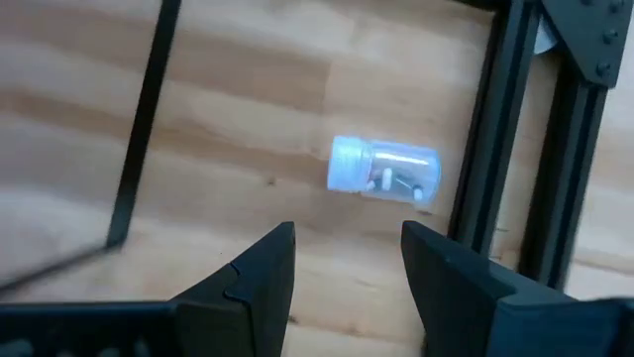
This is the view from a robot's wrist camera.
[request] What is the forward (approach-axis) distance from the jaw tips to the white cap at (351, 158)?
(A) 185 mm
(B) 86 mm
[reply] B
